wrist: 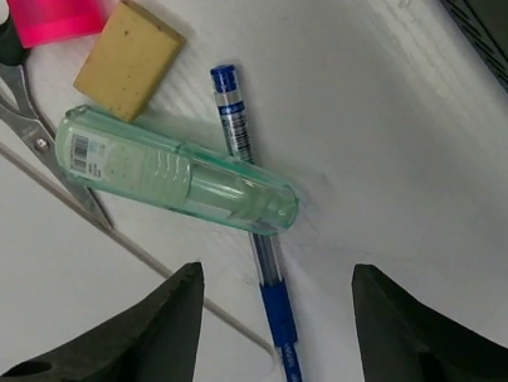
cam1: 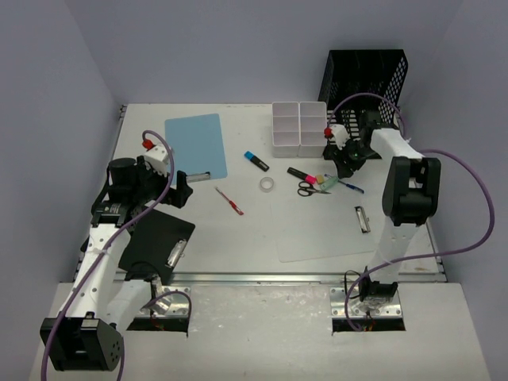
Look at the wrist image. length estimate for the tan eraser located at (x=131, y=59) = 1.3 inches
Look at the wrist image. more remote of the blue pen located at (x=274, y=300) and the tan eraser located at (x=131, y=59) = The blue pen
